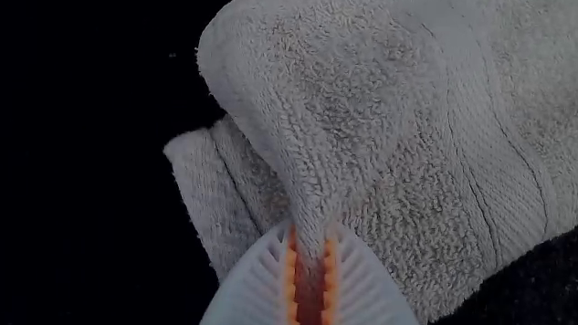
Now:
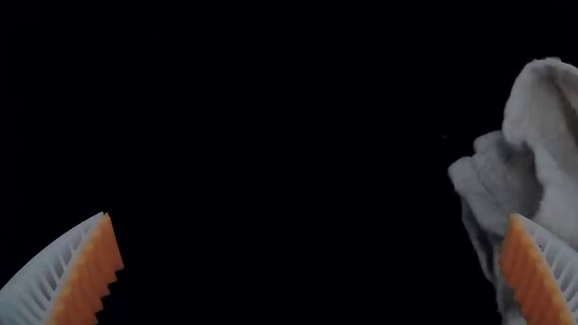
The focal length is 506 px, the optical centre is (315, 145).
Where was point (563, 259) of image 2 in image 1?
on the gripper
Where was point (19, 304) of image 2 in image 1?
on the gripper
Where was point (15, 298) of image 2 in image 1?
on the gripper
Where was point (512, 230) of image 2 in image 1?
on the gripper
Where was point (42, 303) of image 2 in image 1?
on the gripper
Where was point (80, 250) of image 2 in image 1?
on the gripper
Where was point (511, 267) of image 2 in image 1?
on the gripper
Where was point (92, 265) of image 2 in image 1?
on the gripper
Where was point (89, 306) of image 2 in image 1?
on the gripper
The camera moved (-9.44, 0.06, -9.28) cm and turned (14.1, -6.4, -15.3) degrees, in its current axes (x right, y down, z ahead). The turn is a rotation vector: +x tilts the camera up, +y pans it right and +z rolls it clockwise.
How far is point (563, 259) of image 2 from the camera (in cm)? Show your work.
Match in image 1: it moves with the camera, so can't triangulate
Estimated depth ≈ 10.0 cm
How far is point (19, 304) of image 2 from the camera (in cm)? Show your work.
Match in image 1: it moves with the camera, so can't triangulate
Estimated depth ≈ 8.0 cm
